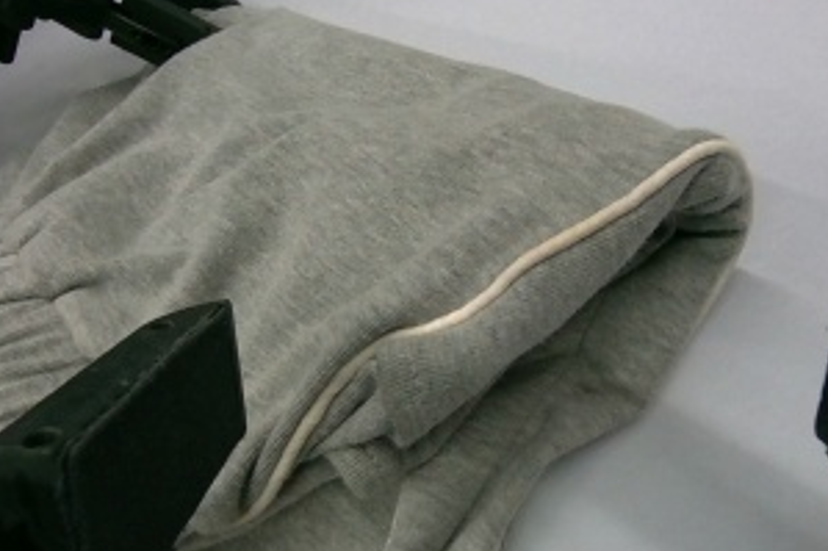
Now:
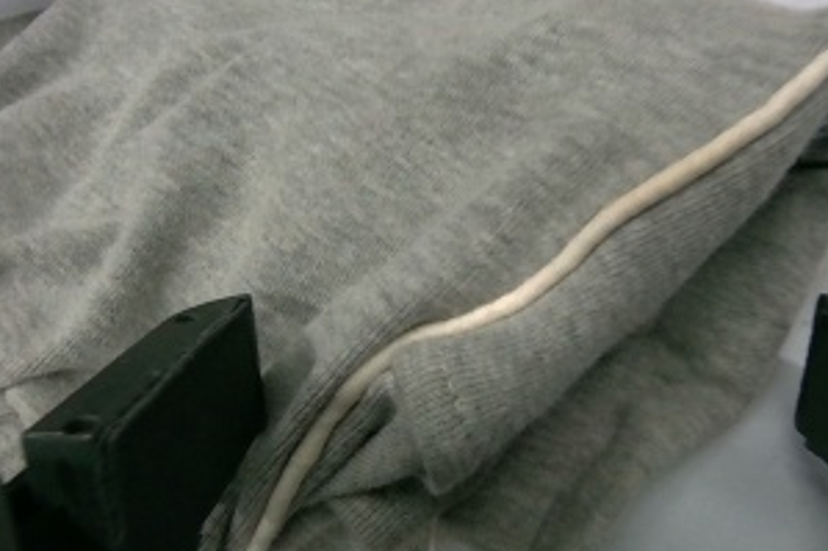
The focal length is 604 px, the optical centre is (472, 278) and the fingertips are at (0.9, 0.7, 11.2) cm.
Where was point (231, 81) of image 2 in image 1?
[278, 153]
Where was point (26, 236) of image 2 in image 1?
[120, 258]
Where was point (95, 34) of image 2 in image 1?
[173, 106]
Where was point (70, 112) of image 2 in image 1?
[153, 167]
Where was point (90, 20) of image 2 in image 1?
[170, 95]
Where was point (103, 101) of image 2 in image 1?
[178, 159]
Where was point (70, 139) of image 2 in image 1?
[152, 187]
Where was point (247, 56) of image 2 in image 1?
[291, 136]
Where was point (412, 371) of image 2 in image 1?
[388, 358]
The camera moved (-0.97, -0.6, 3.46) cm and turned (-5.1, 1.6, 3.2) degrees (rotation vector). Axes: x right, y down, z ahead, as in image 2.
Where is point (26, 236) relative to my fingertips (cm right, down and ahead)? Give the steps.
In image 1: (120, 258)
Lens distortion: small
Corrected for the turn = (120, 258) rotated by (5.1, -1.6, -3.2) degrees = (93, 224)
Disparity in x = 93 − 26 = 67 px
Pixels from centre = 93 − 472 = -379 px
Depth = (focal length × move right − pixels from centre × move ahead) ÷ disparity = (604 × (-0.97) − (-379) × 3.46) ÷ 67 = (-585.88 − (-1311.34)) ÷ 67 = 725.46 ÷ 67 = 10.8 cm
Right of the camera = (x − centre x) × depth ÷ focal length = (26 − 472) × 10.8 ÷ 604 = -8.0 cm
Down from the camera = (y − centre y) × depth ÷ focal length = (236 − 278) × 10.8 ÷ 604 = -0.8 cm
Offset = (right, down, depth) − fingertips = (-8.0, -0.8, 10.8) − (0.9, 0.7, 11.2) = (-8.9, -1.5, -0.4) cm
Between the fingers? no
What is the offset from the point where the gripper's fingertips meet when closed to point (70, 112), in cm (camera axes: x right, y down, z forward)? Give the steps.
In image 1: (153, 167)
Lens distortion: small
Corrected for the turn = (153, 167) rotated by (5.1, -1.6, -3.2) degrees = (117, 127)
Disparity in x = 117 − 70 = 47 px
Pixels from centre = 117 − 472 = -355 px
Depth = (focal length × move right − pixels from centre × move ahead) ÷ disparity = (604 × (-0.97) − (-355) × 3.46) ÷ 47 = (-585.88 − (-1228.3)) ÷ 47 = 642.42 ÷ 47 = 13.7 cm
Right of the camera = (x − centre x) × depth ÷ focal length = (70 − 472) × 13.7 ÷ 604 = -9.1 cm
Down from the camera = (y − centre y) × depth ÷ focal length = (112 − 278) × 13.7 ÷ 604 = -3.8 cm
Offset = (right, down, depth) − fingertips = (-9.1, -3.8, 13.7) − (0.9, 0.7, 11.2) = (-10.0, -4.5, 2.5) cm
Between the fingers? no
